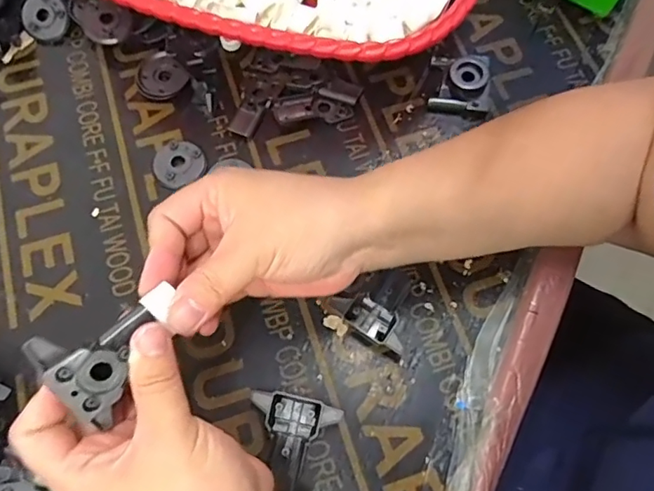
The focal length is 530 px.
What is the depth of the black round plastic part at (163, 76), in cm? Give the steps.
Opposite edges: (177, 60), (142, 95)
Actual size ≈ 4.1 cm
Size in the image = sqrt((177 - 142)^2 + (95 - 60)^2) = 49 px
Distance = focal length * actual size / size in the image = 530 * 4.1 / 49 = 44.3 cm
